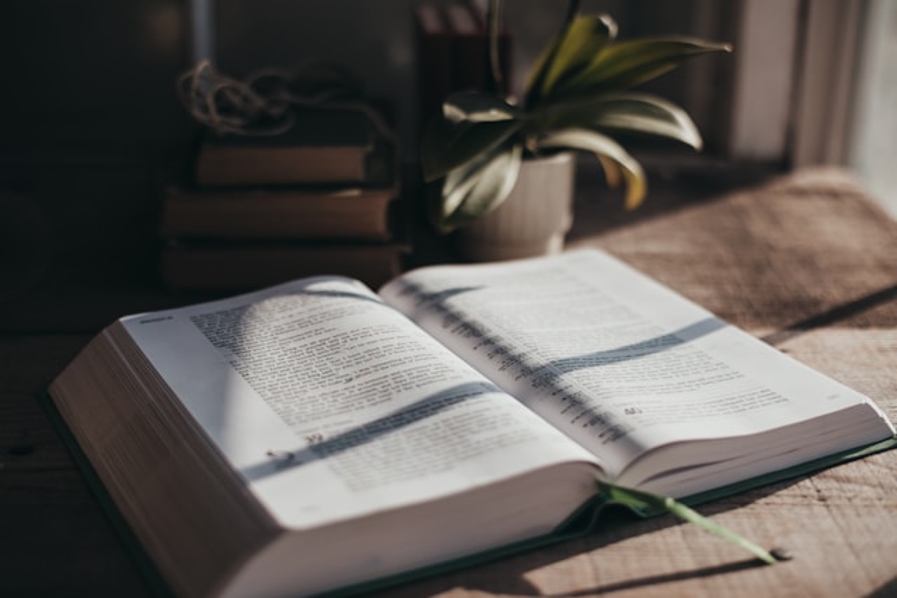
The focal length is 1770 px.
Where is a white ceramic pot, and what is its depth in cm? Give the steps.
Location: (526, 214)
Opposite edges: (474, 261), (575, 170)
Size in pixels = sqrt((575 - 474)^2 + (261 - 170)^2) = 136 px
Real size ≈ 9.7 cm
Depth = focal length * real size / size in pixels = 1770 * 9.7 / 136 = 126.2 cm
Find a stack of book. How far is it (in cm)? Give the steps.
Location: (285, 206)
Opposite edges: (164, 237), (397, 178)
Size in pixels = sqrt((397 - 164)^2 + (237 - 178)^2) = 240 px
Real size ≈ 16.5 cm
Depth = focal length * real size / size in pixels = 1770 * 16.5 / 240 = 121.7 cm
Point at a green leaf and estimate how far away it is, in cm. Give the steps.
Location: (634, 63)
Opposite edges: (554, 90), (726, 44)
Size in pixels = sqrt((726 - 554)^2 + (90 - 44)^2) = 178 px
Real size ≈ 12.5 cm
Depth = focal length * real size / size in pixels = 1770 * 12.5 / 178 = 124.3 cm
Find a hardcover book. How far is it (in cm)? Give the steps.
Location: (282, 214)
Opposite edges: (164, 214), (400, 214)
Size in pixels = 400 - 164 = 236 px
Real size ≈ 16.1 cm
Depth = focal length * real size / size in pixels = 1770 * 16.1 / 236 = 120.8 cm
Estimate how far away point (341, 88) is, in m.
1.406
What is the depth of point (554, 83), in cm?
125.1
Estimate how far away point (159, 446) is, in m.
0.946
